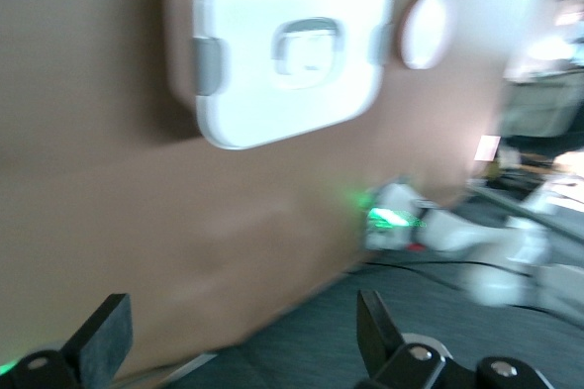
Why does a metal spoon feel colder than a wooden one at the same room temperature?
Metal conducts heat away from your hand faster than wood does.
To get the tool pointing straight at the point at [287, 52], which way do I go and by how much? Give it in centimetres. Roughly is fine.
Right by 3 cm and up by 17 cm
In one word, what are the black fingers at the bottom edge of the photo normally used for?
Gripping
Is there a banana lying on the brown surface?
No, there isn't.
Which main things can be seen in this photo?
Black gripper fingers, a white object with grey clips, a round white object, a brown surface, a white robot arm, a dark cable
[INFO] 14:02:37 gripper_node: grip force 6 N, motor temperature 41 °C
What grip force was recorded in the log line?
6 N
